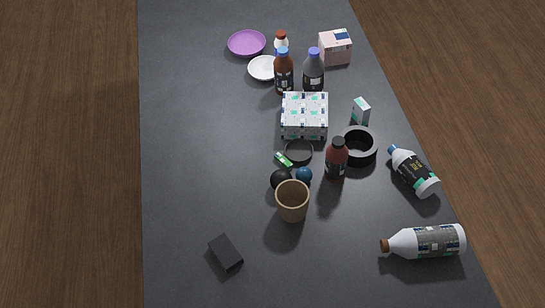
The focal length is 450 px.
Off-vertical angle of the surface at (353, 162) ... 0°
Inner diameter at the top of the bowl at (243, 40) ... 118 millimeters
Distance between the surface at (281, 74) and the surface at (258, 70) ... 154 millimeters
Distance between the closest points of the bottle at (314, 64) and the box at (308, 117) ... 13 millimeters
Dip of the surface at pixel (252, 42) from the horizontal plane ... 1°
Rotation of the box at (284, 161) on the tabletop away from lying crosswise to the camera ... 47°
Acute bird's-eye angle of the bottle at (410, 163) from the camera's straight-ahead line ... 25°
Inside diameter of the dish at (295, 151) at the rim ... 71 millimeters
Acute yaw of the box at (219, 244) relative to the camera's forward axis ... 31°
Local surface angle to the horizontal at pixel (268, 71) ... 1°
